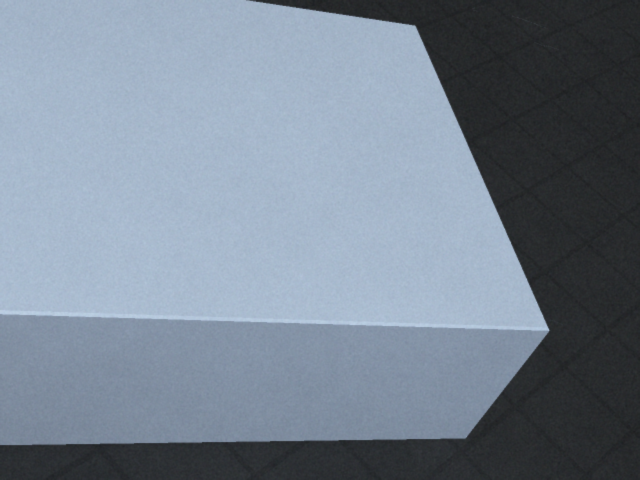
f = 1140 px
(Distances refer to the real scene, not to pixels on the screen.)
Distance (pixel 402,65, pixel 619,369) - 6.3 inches.
pixel 8,409–pixel 441,417 distance - 6.1 inches.
pixel 531,264 / pixel 527,374 distance - 2.6 inches.
range to pixel 205,162 - 15.1 inches.
viewer distance to pixel 402,65 - 18.3 inches.
